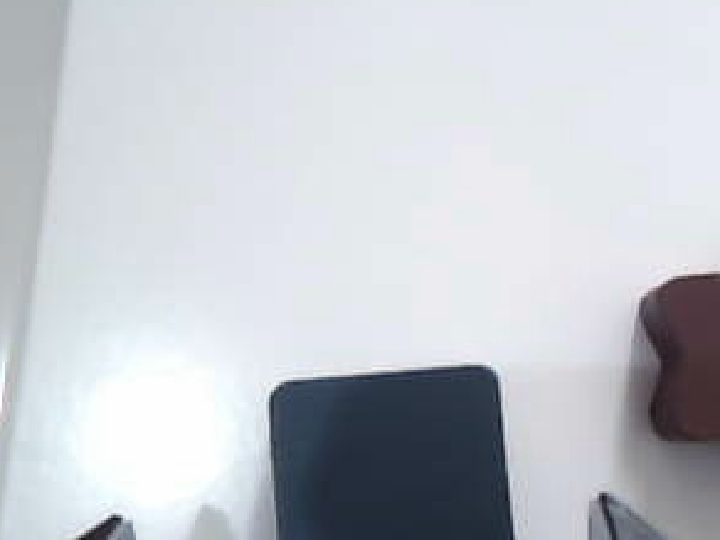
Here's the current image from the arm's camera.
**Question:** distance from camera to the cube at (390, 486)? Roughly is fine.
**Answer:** 151 mm

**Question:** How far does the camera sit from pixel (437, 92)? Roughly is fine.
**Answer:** 171 mm

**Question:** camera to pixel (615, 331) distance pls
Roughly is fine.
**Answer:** 164 mm

